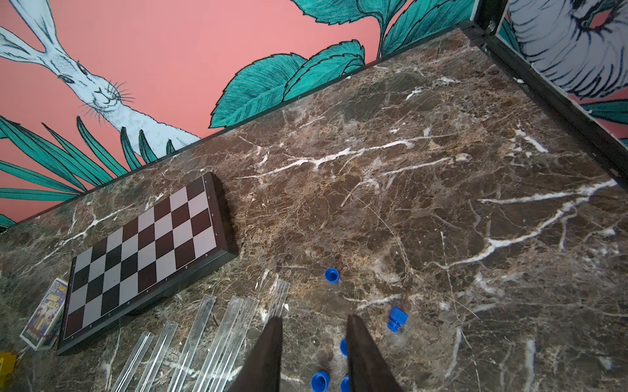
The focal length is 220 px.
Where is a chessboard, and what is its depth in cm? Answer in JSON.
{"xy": [175, 244], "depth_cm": 32.0}
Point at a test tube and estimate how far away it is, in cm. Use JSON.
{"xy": [145, 340], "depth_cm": 30.2}
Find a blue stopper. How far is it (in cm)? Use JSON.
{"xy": [397, 317], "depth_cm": 21.6}
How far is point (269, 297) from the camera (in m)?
0.28
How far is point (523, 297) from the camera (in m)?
0.20
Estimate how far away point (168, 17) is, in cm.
31.9
